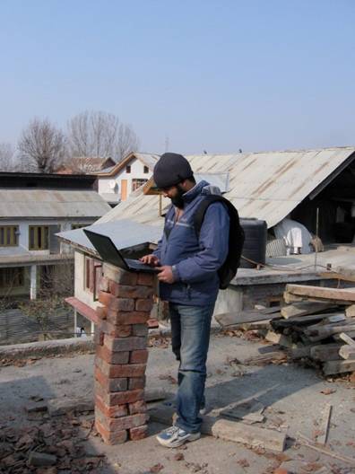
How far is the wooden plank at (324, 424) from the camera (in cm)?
447.1
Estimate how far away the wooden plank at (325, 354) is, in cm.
555.9
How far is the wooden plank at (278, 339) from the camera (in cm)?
641.4
